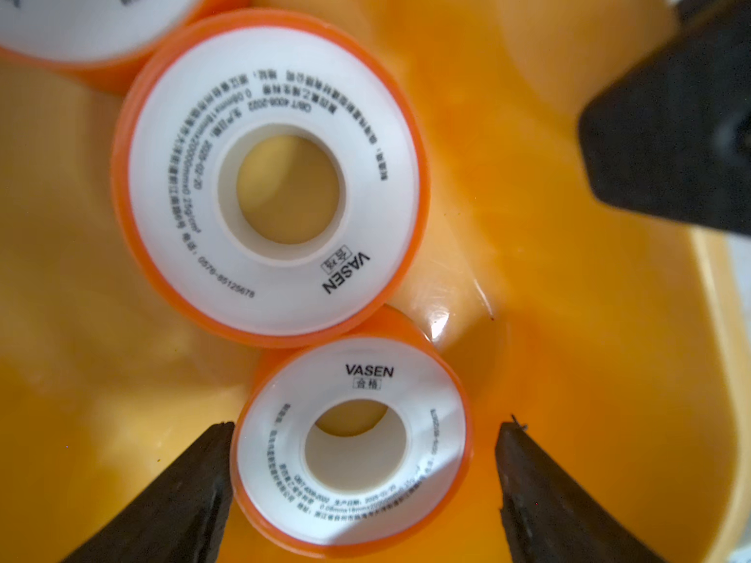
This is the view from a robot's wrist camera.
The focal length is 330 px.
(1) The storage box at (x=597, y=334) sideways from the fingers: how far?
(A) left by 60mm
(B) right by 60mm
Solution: (B)
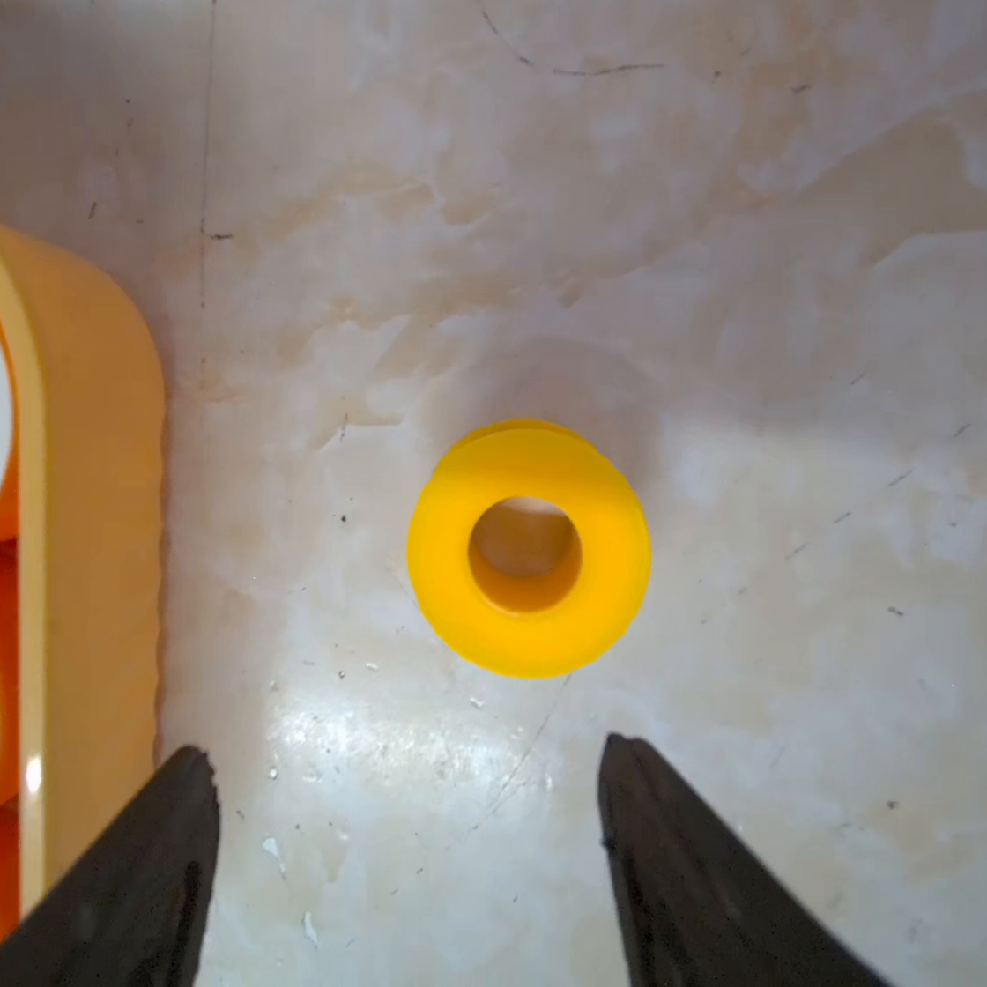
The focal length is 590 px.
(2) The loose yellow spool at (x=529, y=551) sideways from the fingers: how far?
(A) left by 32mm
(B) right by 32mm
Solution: (B)
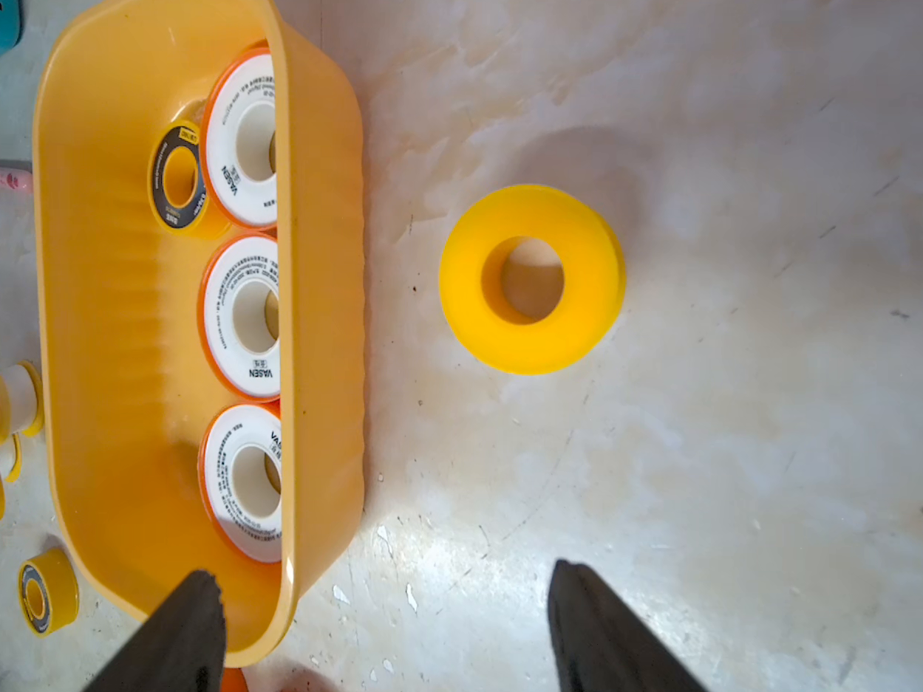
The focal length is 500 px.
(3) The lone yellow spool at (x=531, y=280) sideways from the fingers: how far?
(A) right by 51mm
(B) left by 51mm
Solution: (A)
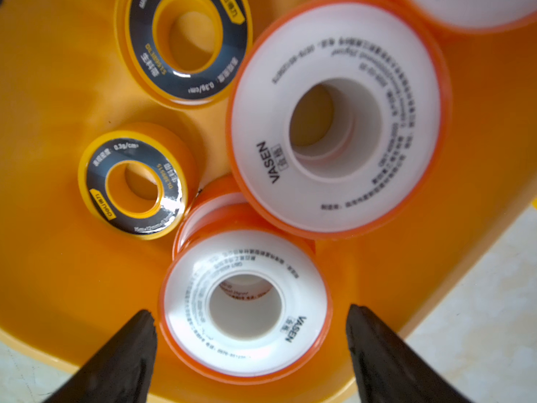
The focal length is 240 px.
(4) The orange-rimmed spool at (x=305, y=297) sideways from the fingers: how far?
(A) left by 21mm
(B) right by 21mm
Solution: (B)
